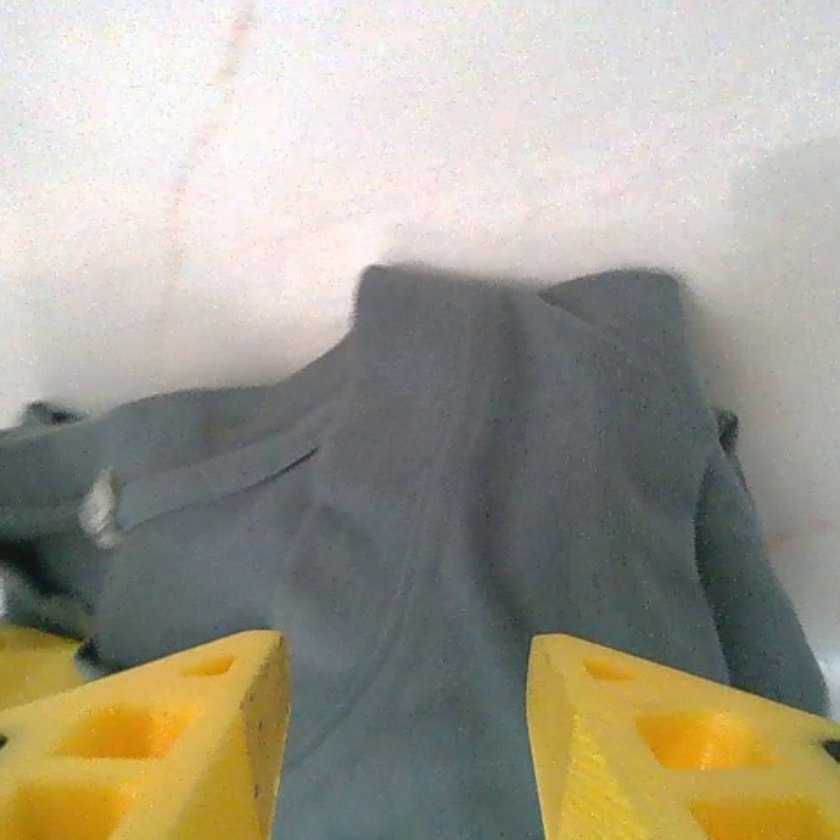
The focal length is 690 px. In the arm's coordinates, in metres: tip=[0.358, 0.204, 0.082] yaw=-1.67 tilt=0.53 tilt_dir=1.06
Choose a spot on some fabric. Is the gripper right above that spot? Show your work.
Fabric: at (504, 468)
Going straight down, the gripper lands at: (513, 548)
Error right in the picture ≈ -0.005 m
Error up in the picture ≈ 0.013 m
Picture right, in the arm's axes = (cos(yaw), sin(yaw)) = (cos(-1.67), sin(-1.67)) = (-0.099, -0.995)
Picture up, in the arm's axes = (-sin(yaw), cos(yaw)) = (0.995, -0.099)
Move = error right · picture right + error up · picture up = -0.005 · (-0.099, -0.995) + 0.013 · (0.995, -0.099) = (0.013, 0.004) m
Goal = tip + move = (0.358, 0.204) + (0.013, 0.004) = (0.371, 0.208) m
Distance to move = √(0.013² + 0.004²) = 0.014 m
Lined up (within 0.02 m)? 0.014 < 0.02, so yes
